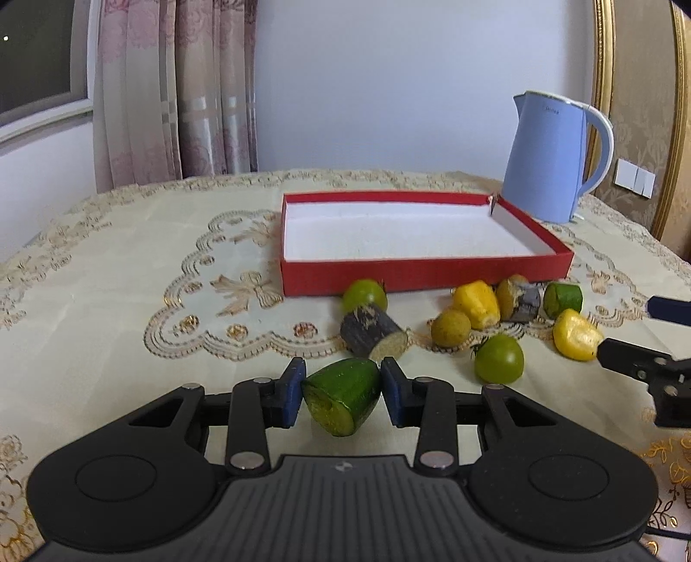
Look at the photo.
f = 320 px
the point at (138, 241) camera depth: 36 centimetres.
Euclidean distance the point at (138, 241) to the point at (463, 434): 42 centimetres.
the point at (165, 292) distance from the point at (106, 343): 8 centimetres.
